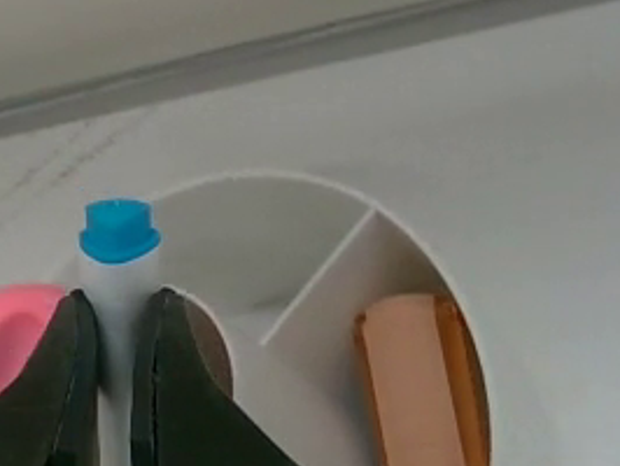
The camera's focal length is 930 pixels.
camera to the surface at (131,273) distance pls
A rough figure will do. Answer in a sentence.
The surface at (131,273) appears at a camera distance of 125 mm.
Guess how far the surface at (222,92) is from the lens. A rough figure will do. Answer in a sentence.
The range from the camera to the surface at (222,92) is 407 mm.
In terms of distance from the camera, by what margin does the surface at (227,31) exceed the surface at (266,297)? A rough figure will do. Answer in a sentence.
Seen from the camera, the surface at (227,31) lies further off than the surface at (266,297) by about 139 mm.
